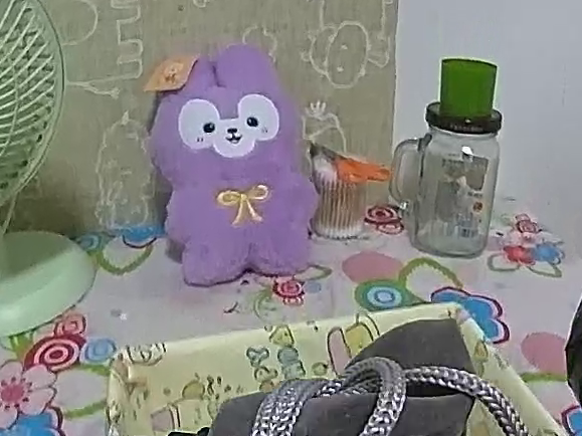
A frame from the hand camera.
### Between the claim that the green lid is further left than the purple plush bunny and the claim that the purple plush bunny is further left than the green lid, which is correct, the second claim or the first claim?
the second claim

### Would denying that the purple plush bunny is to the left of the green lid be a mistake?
yes

